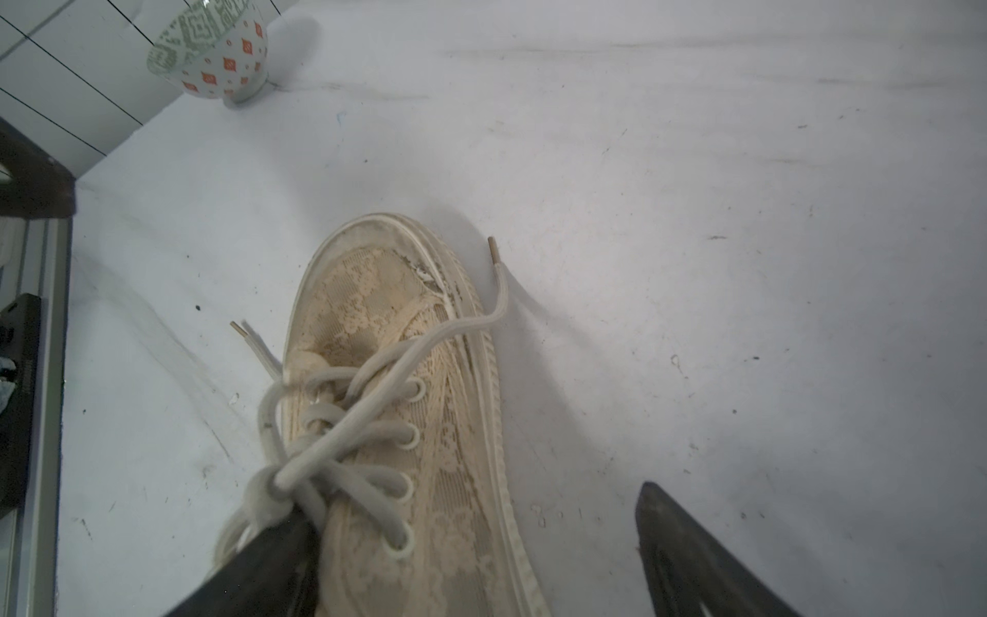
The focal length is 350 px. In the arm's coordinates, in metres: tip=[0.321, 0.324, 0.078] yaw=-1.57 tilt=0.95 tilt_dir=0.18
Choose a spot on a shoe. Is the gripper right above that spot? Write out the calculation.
Shoe: pixel (419, 493)
Where the gripper would land: (490, 504)
Error right in the picture: about -0.017 m
Error up in the picture: about 0.002 m
Picture right, in the arm's axes = (cos(yaw), sin(yaw)) = (cos(-1.57), sin(-1.57)) = (0.001, -1.000)
Picture up, in the arm's axes = (-sin(yaw), cos(yaw)) = (1.000, 0.001)
Move = error right * picture right + error up * picture up = -0.017 * (0.001, -1.000) + 0.002 * (1.000, 0.001) = (0.002, 0.017) m
New position = tip + move = (0.321, 0.324) + (0.002, 0.017) = (0.323, 0.341) m
Distance to move = sqrt(0.002^2 + 0.017^2) = 0.017 m
Lined up (within 0.02 m)? 0.017 < 0.02, so yes
